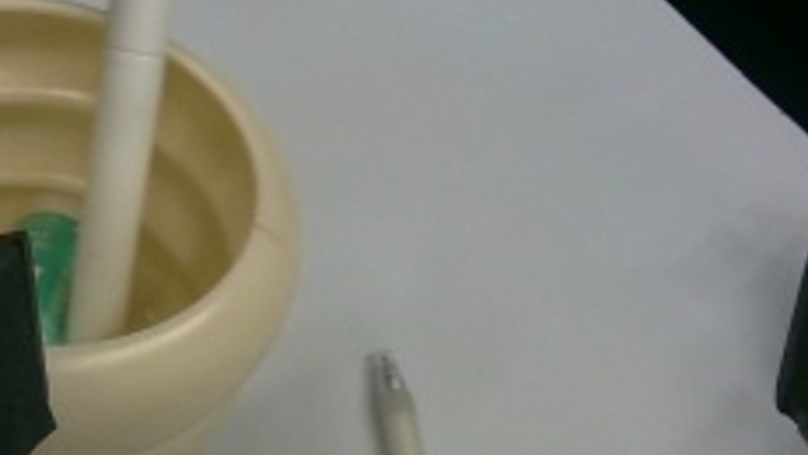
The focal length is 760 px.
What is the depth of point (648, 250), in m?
0.348
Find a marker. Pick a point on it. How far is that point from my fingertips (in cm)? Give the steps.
Where the fingertips would meet: pixel (403, 286), depth ≈ 11.4 cm
Marker: pixel (124, 113), depth ≈ 15.5 cm
Forward = object depth - fingertip depth = 15.5 - 11.4 = 4.1 cm
Right of the fingertips ≈ -5.3 cm
Down from the fingertips ≈ -3.2 cm
Straight-line distance = √(forward² + right² + down²) = √(4.1² + (-5.3)² + (-3.2)²) = 7.4 cm
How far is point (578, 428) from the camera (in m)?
0.275
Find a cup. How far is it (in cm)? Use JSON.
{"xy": [85, 421], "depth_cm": 11.9}
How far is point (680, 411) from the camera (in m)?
0.299
